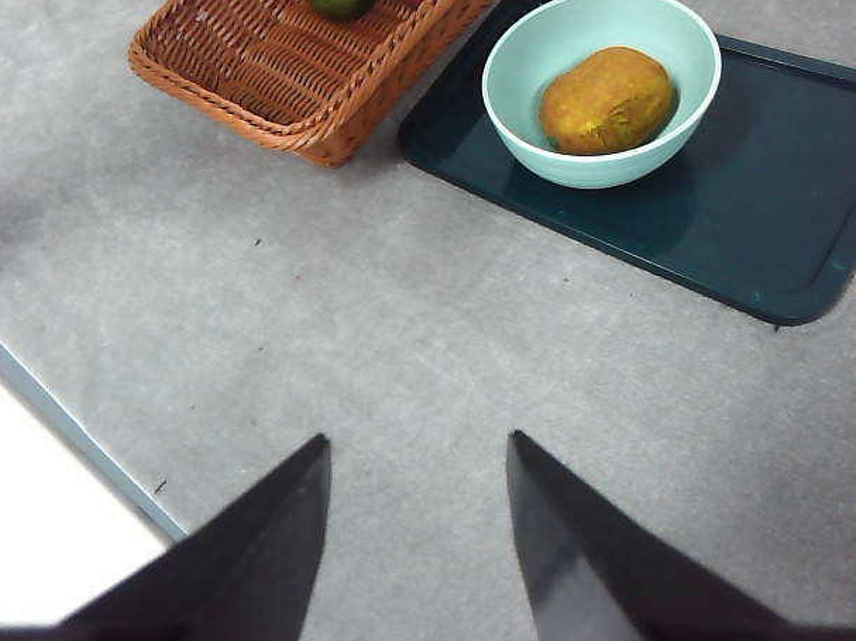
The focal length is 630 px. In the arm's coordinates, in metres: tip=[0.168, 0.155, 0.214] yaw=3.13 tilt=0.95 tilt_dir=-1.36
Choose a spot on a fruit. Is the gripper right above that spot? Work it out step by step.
Fruit: pixel (600, 109)
Where the gripper would land: (540, 586)
Offset right in the picture ≈ 0.057 m
Offset up in the picture ≈ 0.224 m
Picture right, in the arm's axes = (cos(yaw), sin(yaw)) = (cos(3.13), sin(3.13)) = (-1.000, 0.012)
Picture up, in the arm's axes = (-sin(yaw), cos(yaw)) = (-0.012, -1.000)
Move = offset right × picture right + offset up × picture up = 0.057 × (-1.000, 0.012) + 0.224 × (-0.012, -1.000) = (-0.060, -0.223) m
Goal = tip + move = (0.168, 0.155) + (-0.060, -0.223) = (0.108, -0.068) m
Length of the move = √((-0.060)² + (-0.223)²) = 0.231 m
Lined up (within 0.02 m)? 0.231 ≥ 0.02, so no
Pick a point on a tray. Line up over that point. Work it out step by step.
Tray: pixel (745, 219)
Where the gripper would land: (540, 586)
Offset right in the picture ≈ 0.123 m
Offset up in the picture ≈ 0.174 m
Picture right, in the arm's axes = (cos(yaw), sin(yaw)) = (cos(3.13), sin(3.13)) = (-1.000, 0.012)
Picture up, in the arm's axes = (-sin(yaw), cos(yaw)) = (-0.012, -1.000)
Move = offset right × picture right + offset up × picture up = 0.123 × (-1.000, 0.012) + 0.174 × (-0.012, -1.000) = (-0.125, -0.173) m
Goal = tip + move = (0.168, 0.155) + (-0.125, -0.173) = (0.043, -0.018) m
Length of the move = √((-0.125)² + (-0.173)²) = 0.213 m
Lined up before moving (within 0.02 m)? 0.213 ≥ 0.02, so no
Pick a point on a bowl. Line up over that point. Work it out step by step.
Bowl: pixel (571, 27)
Where the gripper would land: (540, 586)
Offset right in the picture ≈ 0.051 m
Offset up in the picture ≈ 0.293 m
Picture right, in the arm's axes = (cos(yaw), sin(yaw)) = (cos(3.13), sin(3.13)) = (-1.000, 0.012)
Picture up, in the arm's axes = (-sin(yaw), cos(yaw)) = (-0.012, -1.000)
Move = offset right × picture right + offset up × picture up = 0.051 × (-1.000, 0.012) + 0.293 × (-0.012, -1.000) = (-0.055, -0.292) m
Goal = tip + move = (0.168, 0.155) + (-0.055, -0.292) = (0.113, -0.137) m
Length of the move = √((-0.055)² + (-0.292)²) = 0.297 m
Lined up before moving (within 0.02 m)? 0.297 ≥ 0.02, so no
